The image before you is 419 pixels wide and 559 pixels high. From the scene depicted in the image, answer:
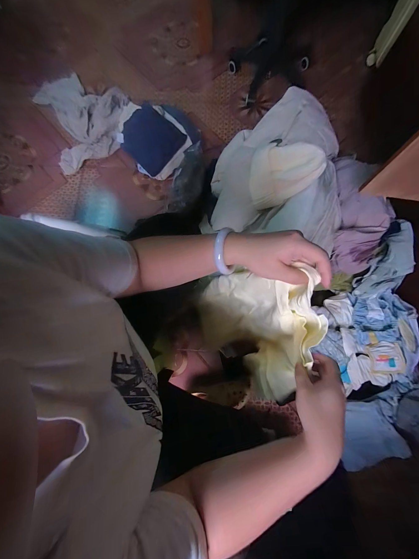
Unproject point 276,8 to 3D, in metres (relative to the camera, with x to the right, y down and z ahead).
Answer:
(0.324, -1.292, 1.059)

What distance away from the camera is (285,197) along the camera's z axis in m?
0.669

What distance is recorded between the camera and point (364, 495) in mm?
727

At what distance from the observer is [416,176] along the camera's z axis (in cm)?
52.2

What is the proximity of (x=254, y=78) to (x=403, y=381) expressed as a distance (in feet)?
4.813

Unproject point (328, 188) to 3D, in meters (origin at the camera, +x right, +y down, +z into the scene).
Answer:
(0.364, -0.276, 0.660)

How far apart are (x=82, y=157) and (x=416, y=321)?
4.976 ft

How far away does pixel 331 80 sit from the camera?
1.201 m

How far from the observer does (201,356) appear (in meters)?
0.826

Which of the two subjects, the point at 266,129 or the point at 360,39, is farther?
the point at 360,39

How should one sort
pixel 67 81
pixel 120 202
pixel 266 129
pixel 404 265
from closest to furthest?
pixel 404 265, pixel 266 129, pixel 120 202, pixel 67 81

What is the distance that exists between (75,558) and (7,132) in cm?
165.6

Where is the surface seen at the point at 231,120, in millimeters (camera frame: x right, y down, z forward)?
(113, -809, 1110)

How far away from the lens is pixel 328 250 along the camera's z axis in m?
0.654

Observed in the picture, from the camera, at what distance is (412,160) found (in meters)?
0.476

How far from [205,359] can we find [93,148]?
1120mm

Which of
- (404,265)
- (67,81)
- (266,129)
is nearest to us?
(404,265)

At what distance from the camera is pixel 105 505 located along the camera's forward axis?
0.593 ft

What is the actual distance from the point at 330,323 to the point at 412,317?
0.778 ft

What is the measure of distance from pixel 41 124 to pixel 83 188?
0.533 m

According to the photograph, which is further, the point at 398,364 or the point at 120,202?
the point at 120,202

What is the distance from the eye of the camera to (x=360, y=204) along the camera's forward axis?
680mm

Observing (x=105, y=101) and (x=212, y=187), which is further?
(x=105, y=101)
